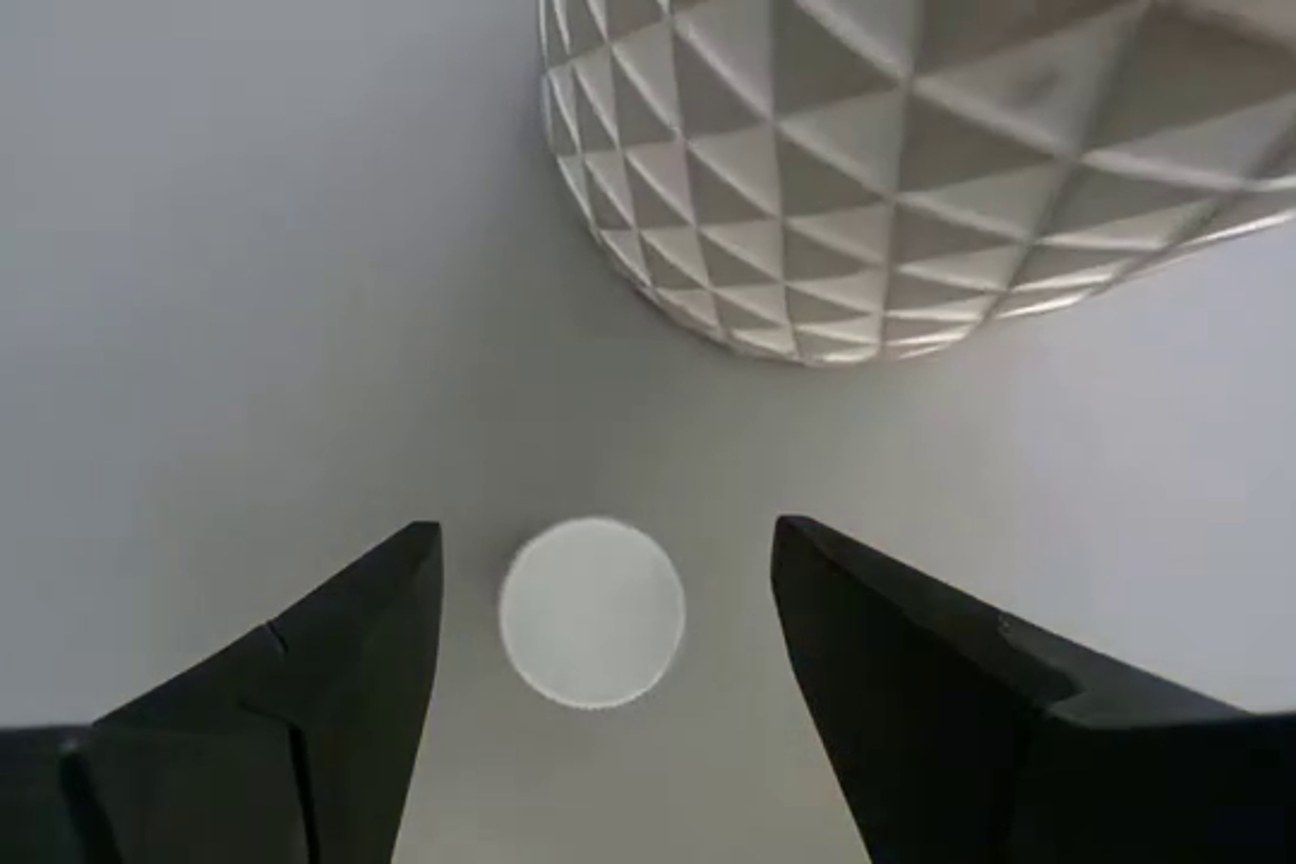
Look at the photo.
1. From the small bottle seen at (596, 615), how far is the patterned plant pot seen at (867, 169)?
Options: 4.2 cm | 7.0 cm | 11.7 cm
7.0 cm
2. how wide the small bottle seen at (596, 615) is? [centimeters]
2.8 cm
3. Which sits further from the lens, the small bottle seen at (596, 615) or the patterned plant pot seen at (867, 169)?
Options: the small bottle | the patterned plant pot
the small bottle
